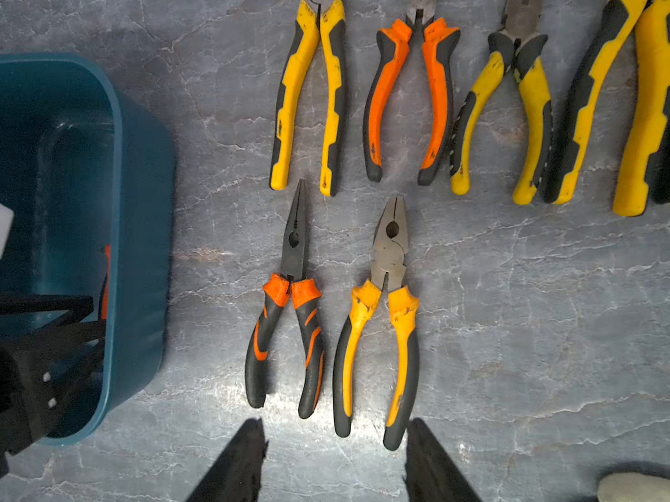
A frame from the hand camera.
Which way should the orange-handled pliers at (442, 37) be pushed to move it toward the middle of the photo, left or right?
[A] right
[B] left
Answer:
[B] left
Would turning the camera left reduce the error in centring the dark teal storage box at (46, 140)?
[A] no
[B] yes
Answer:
[B] yes
